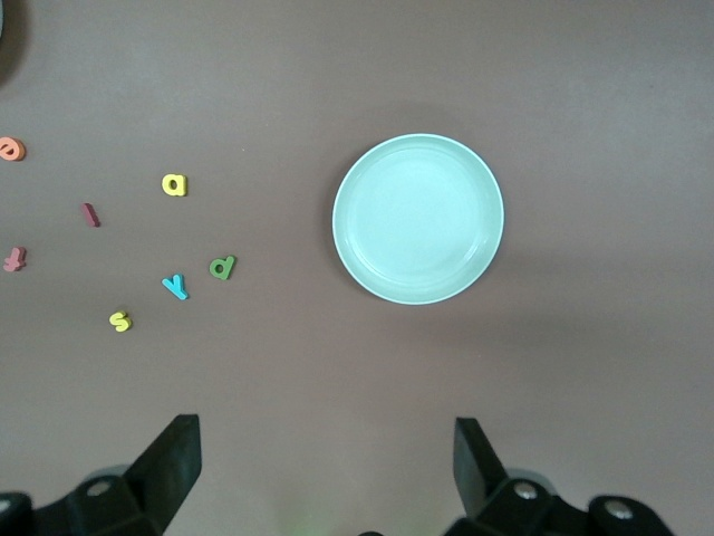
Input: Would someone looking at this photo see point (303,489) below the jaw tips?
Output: Yes.
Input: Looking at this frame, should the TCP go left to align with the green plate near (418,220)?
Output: no
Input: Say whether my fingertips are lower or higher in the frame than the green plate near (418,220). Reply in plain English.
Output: In the frame, the fingertips appear lower than the green plate near (418,220).
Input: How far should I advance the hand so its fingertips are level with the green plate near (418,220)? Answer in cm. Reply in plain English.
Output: Only counting the approach direction, the green plate near (418,220) is forward of the fingertip plane by 36.7 cm.
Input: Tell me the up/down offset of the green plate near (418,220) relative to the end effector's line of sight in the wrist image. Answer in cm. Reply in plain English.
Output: Looking through the wrist camera, the vertical separation between the gripper's forward line and the green plate near (418,220) is 7.7 cm up.
